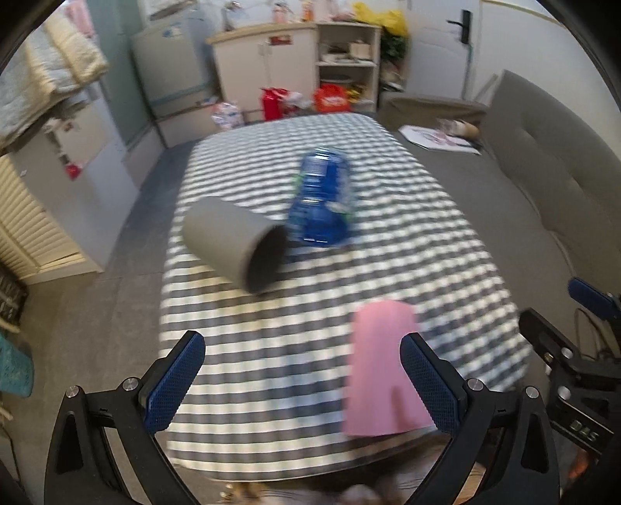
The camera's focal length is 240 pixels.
Please report the distance between the lens and the grey cup. Roughly is fine.
Answer:
7 in.
Which of the blue packet or point <113, 239> is the shorter distance from the camera?
Answer:
The blue packet.
Point <253, 80> or point <382, 274>: which one is nearer the camera?
Answer:
Point <382, 274>.
Locate the striped tablecloth and estimate the distance from the camera (inches).
Answer:
<271, 369>, 8 in
